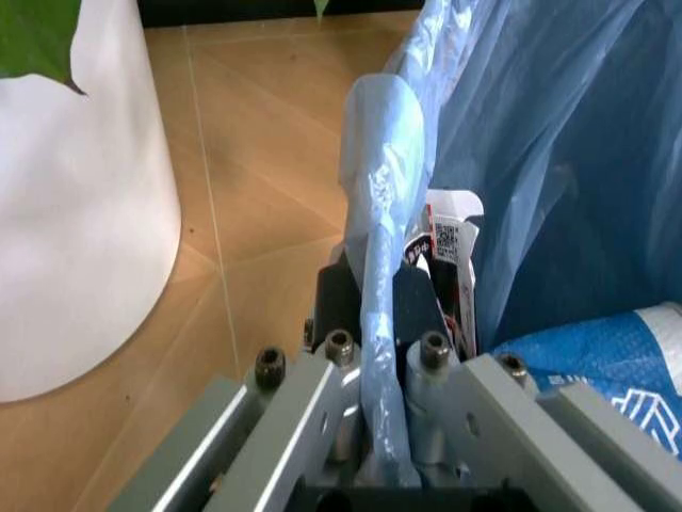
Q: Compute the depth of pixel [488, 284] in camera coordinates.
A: 21.3 centimeters or so.
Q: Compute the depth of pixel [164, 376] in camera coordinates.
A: 43.6 centimeters or so.
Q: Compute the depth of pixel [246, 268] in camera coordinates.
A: 51.3 centimeters or so.
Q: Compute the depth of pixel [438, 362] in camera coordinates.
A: 8.7 centimeters or so.
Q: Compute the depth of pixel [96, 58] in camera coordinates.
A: 26.2 centimeters or so.
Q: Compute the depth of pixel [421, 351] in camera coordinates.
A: 9.0 centimeters or so.
